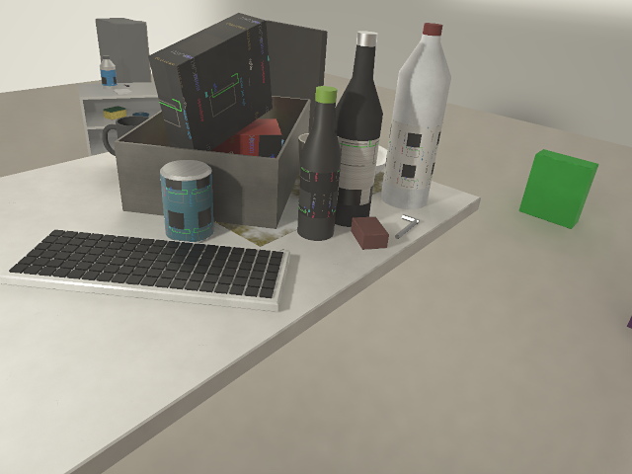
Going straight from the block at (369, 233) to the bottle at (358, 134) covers 15.2 cm.
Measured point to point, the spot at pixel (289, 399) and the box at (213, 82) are 117.3 cm apart.
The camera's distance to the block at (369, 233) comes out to 77.5 cm.
